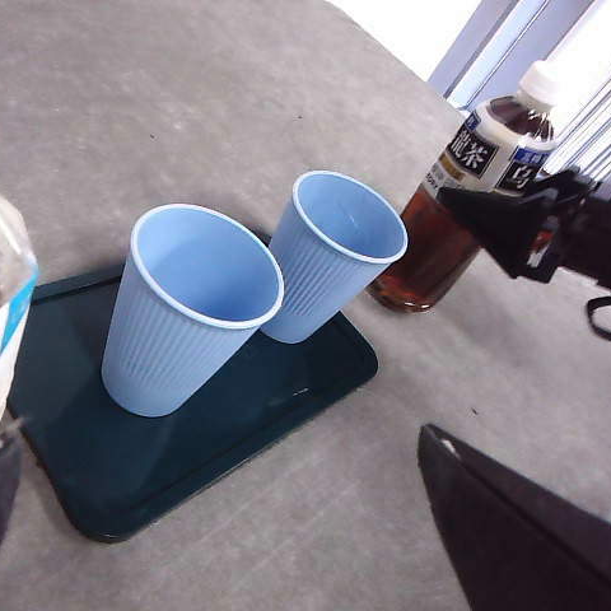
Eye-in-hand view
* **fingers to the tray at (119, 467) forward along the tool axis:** 163 mm
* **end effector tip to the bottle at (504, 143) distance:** 342 mm
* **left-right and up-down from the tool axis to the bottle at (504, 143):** right 183 mm and up 38 mm
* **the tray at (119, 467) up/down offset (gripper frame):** down 124 mm
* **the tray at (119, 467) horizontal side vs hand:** left
